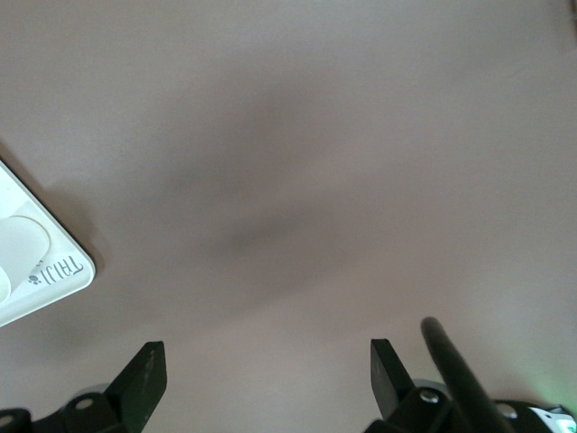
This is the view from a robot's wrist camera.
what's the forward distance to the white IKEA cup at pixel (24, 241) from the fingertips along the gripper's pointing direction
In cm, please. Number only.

22.7

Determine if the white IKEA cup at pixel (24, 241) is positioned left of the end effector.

Yes

